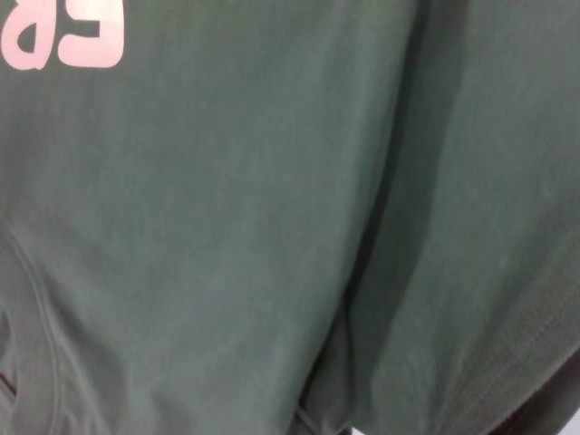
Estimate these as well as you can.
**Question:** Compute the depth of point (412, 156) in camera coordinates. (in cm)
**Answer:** Point (412, 156) sits about 19.7 centimetres away.

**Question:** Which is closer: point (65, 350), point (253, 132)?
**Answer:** That's point (253, 132).

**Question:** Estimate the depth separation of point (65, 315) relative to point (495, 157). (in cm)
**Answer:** Something like 6.4 centimetres.

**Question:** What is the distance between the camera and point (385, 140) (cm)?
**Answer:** Depth: 18.5 centimetres.

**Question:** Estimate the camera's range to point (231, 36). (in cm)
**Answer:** About 21.9 centimetres.

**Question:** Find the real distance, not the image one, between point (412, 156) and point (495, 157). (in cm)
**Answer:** approx 2.7 centimetres

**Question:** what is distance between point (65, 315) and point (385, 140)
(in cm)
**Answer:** Around 16.6 centimetres, point to point.

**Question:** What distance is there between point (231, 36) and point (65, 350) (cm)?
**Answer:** Around 15.7 centimetres, point to point.

